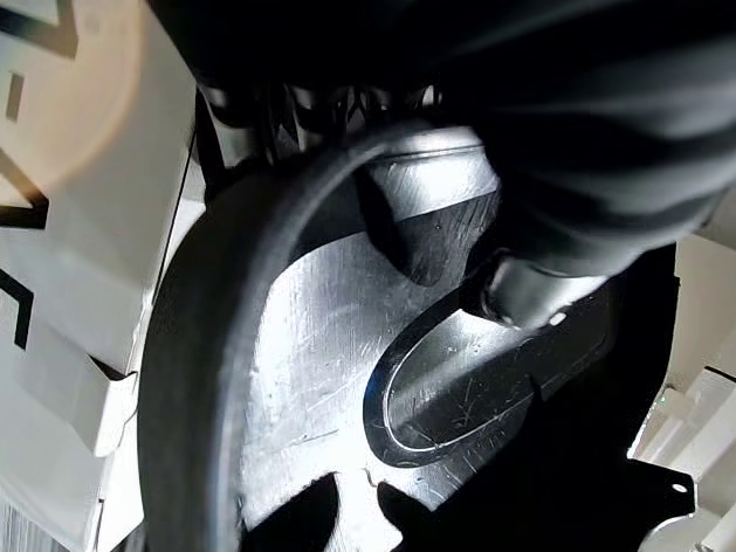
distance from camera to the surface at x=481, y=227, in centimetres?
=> 10.0 cm.
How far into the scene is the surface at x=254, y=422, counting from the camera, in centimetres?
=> 7.3 cm.
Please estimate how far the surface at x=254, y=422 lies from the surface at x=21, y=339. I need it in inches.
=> 7.6 in.
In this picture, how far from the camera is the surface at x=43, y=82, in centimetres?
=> 15.7 cm.
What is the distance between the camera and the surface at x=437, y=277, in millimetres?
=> 102 mm.
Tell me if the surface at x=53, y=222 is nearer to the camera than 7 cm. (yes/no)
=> No.
